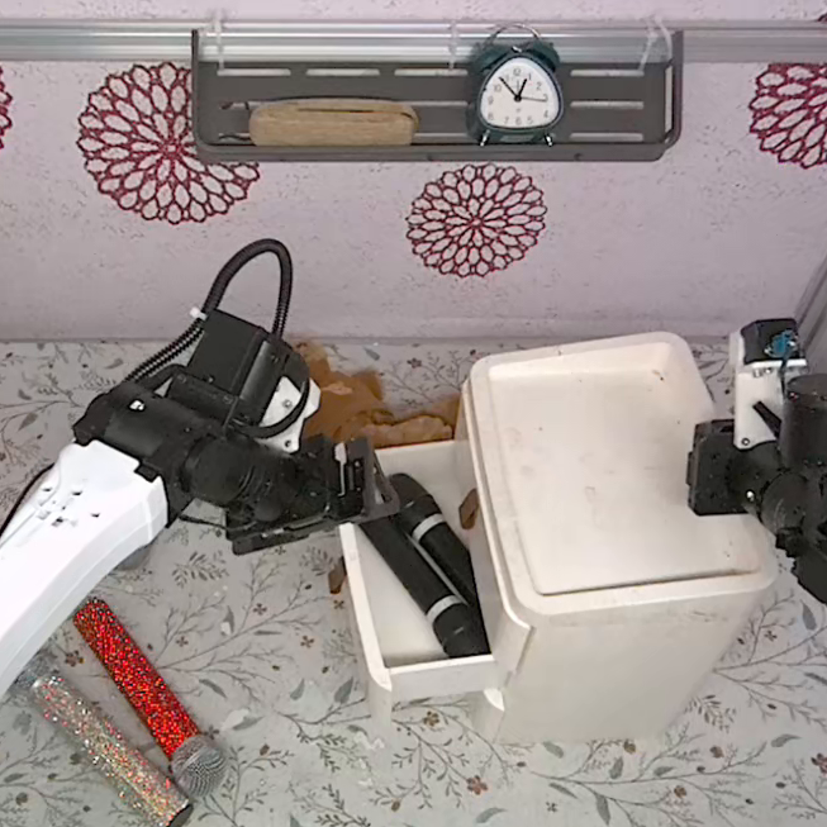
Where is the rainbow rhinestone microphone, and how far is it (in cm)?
(118, 761), 85.6 cm
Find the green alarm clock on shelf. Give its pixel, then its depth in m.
(517, 88), 0.918 m
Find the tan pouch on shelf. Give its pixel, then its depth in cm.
(270, 123), 90.4 cm
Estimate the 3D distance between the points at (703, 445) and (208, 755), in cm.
50.1
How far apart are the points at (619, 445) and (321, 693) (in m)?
0.38
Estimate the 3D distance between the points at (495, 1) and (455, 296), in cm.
39.5
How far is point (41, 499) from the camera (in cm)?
52.9
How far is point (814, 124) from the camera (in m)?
1.05
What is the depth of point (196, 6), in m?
0.94
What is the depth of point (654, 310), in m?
1.26
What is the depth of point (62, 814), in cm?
86.0
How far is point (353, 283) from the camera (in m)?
1.22
